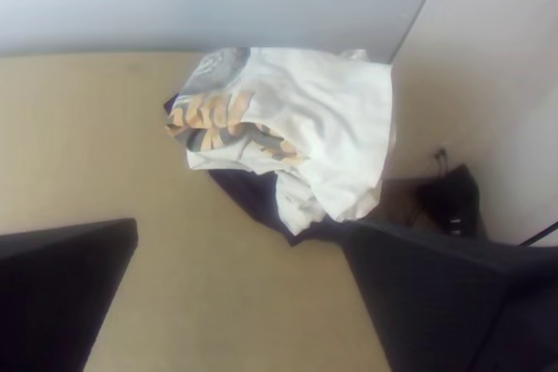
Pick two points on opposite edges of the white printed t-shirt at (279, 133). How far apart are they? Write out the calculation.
True span: about 20.6 cm
Opposite edges: (277, 212), (283, 48)
Span in pixels = sqrt((283 - 277)^2 + (212 - 48)^2) = 164 px
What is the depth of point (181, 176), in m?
0.422
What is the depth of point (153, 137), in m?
0.446
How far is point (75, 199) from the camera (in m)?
0.373
